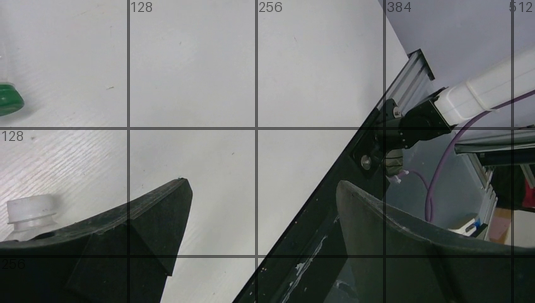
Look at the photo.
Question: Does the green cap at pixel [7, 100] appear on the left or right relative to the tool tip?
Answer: left

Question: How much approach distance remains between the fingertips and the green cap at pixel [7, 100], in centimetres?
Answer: 10.0 centimetres

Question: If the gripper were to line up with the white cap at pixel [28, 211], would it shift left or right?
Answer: left

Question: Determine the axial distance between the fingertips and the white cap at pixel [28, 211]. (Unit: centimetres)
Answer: 2.3 centimetres

